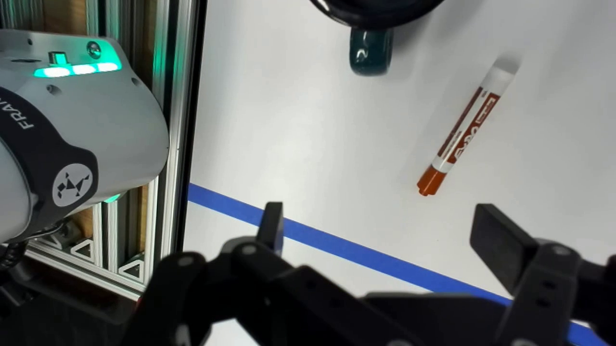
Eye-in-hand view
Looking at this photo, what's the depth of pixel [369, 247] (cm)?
37.1 cm
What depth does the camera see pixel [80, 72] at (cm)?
30.5 cm
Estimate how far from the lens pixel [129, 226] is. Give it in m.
0.452 m
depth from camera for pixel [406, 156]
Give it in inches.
12.7 in
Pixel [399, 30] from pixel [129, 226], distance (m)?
0.392 m
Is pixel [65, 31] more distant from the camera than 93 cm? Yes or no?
no
